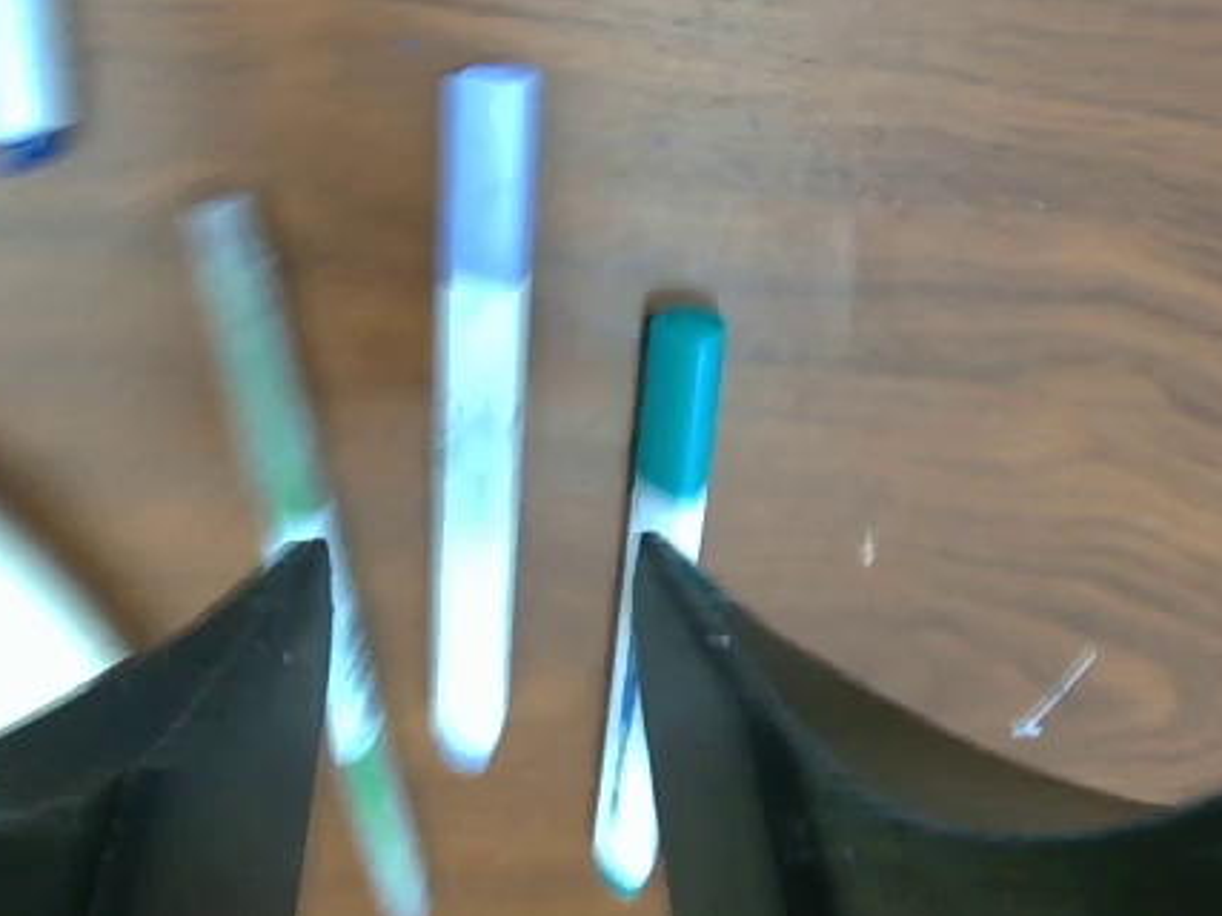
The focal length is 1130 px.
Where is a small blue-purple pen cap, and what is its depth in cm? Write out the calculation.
Position in the image: (496, 98)
Edges: (488, 275), (492, 66)
Size in the image = √((492 - 488)² + (275 - 66)²) = 209 px
True size ≈ 3.0 cm
Depth = focal length × true size / size in the image = 1130 × 3.0 / 209 = 16.2 cm
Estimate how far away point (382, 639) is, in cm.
20.7
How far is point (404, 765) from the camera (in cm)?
22.1
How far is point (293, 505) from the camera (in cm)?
18.5
